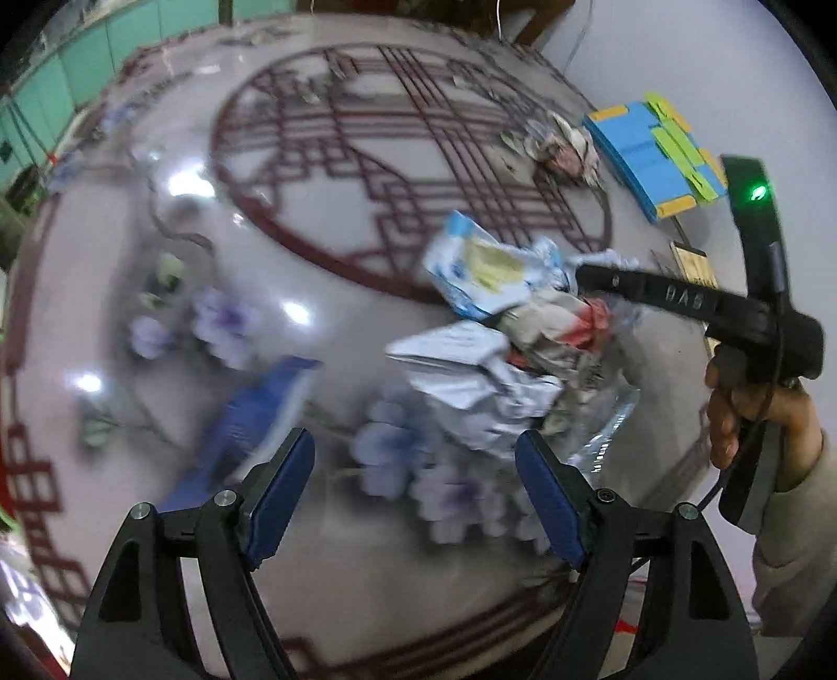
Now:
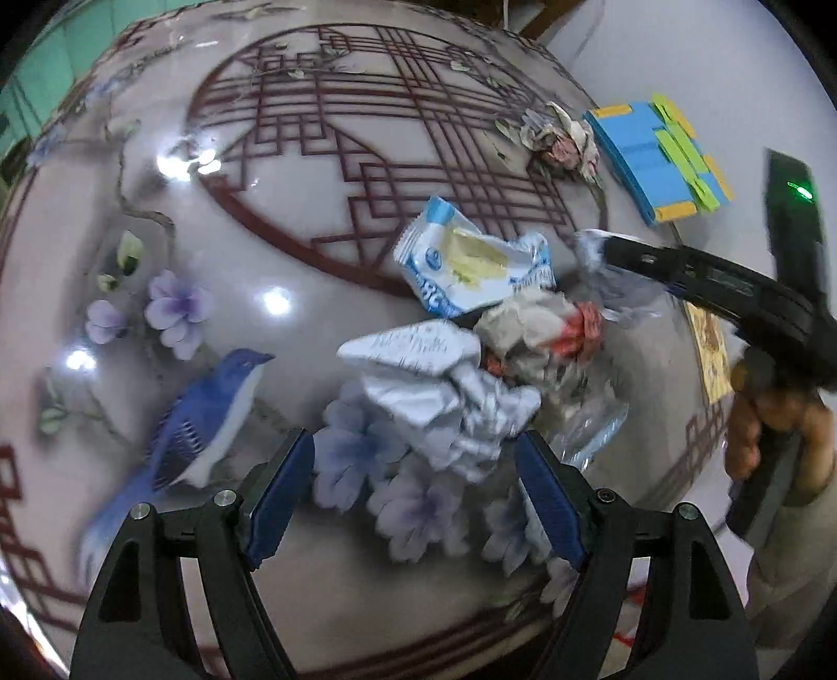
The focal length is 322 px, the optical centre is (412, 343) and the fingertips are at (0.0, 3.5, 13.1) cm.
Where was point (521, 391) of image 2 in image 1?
[543, 379]
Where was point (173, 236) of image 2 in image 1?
[214, 255]
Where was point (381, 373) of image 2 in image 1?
[423, 369]
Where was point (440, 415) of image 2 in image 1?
[478, 402]
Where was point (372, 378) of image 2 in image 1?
[416, 373]
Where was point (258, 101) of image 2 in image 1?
[278, 126]
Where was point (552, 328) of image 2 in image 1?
[566, 323]
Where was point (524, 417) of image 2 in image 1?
[548, 402]
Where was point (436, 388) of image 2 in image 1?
[472, 378]
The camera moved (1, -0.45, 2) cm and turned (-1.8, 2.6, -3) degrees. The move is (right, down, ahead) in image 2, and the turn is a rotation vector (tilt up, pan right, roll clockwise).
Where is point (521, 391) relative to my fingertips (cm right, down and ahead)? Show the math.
Match in image 1: (543, 379)
Lens distortion: small
Corrected for the turn = (543, 379) rotated by (1.8, -2.6, 3) degrees = (524, 375)
Shift in y = 375 - 391 = -16 px
Pixels from centre = 375 - 343 = 32 px
Depth = (focal length · move down - pixels from centre · move ahead) / shift = (322 · (-0.45) - 32 · 2) / (-16) = (-144.9 - 64) / (-16) = -208.9 / (-16) = 13.1 cm
Right of the camera ≈ 4.7 cm
Down from the camera ≈ 2.0 cm
Offset = (right, down, depth) - fingertips = (4.7, 2.0, 13.1) - (0.0, 3.5, 13.1) = (4.7, -1.5, 0.0) cm
Would the fingertips close on that exact spot? maybe
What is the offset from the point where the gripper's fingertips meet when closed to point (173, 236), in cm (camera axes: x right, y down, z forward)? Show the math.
Match in image 1: (214, 255)
Lens distortion: too large to triangulate
Depth ≈ 14.1 cm
Right of the camera ≈ -13.9 cm
Down from the camera ≈ -6.3 cm
Offset = (right, down, depth) - fingertips = (-13.9, -6.3, 14.1) - (0.0, 3.5, 13.1) = (-13.9, -9.8, 1.0) cm
Would the fingertips close on that exact spot? no
